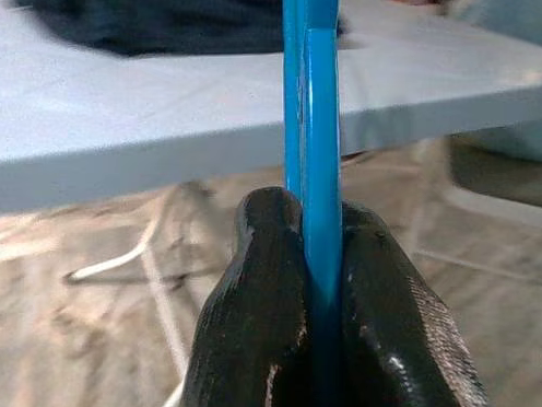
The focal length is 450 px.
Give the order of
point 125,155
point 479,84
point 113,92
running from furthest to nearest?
point 479,84 → point 113,92 → point 125,155

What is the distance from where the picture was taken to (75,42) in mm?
451

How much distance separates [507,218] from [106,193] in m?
0.832

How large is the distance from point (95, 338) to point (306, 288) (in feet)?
3.440

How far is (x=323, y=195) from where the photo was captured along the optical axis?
0.243 feet

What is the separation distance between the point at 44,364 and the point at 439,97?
936mm

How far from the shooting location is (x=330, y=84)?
0.081 m

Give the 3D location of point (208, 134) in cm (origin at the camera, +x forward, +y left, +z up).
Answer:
(31.1, 4.4, 4.9)

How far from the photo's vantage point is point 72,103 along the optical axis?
1.104 feet

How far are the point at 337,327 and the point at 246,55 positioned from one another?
0.433 metres

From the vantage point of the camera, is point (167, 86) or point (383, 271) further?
point (167, 86)

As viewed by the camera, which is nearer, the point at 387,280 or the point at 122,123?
the point at 387,280

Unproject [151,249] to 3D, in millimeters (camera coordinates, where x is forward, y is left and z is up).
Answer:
(1050, 280, -109)

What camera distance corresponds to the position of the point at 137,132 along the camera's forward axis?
0.991 feet

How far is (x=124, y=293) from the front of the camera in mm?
1103

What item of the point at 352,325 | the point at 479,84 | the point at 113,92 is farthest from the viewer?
the point at 479,84

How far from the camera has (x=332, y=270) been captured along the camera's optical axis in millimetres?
71

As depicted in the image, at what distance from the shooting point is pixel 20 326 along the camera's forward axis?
39.79 inches

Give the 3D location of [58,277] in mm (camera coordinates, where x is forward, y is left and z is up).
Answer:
(1130, 534, -185)

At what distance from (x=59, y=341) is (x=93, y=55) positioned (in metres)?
0.771

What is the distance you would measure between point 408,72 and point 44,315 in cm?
96.6

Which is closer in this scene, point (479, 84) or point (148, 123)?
point (148, 123)

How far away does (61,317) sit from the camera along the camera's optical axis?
1.035m
